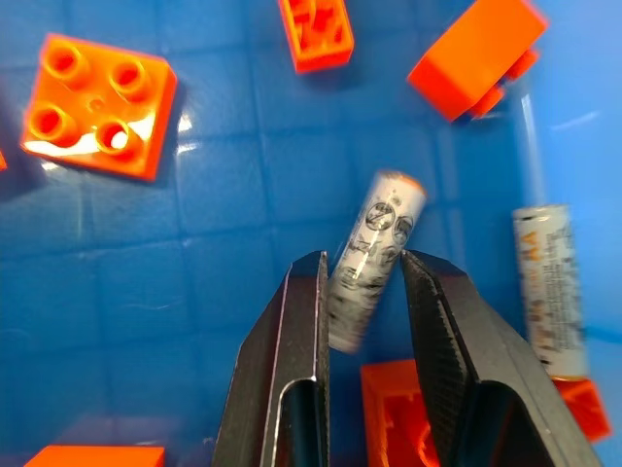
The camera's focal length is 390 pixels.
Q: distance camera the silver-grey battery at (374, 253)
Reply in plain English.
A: The camera is separated from the silver-grey battery at (374, 253) by 10.7 cm.
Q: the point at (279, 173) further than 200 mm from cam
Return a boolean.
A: false
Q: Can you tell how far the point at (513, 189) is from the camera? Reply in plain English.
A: From the lens, the point at (513, 189) is about 12.0 cm away.
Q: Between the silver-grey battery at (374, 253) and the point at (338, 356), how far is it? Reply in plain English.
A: The actual distance between the point at (338, 356) and the silver-grey battery at (374, 253) is close to 3.3 cm.
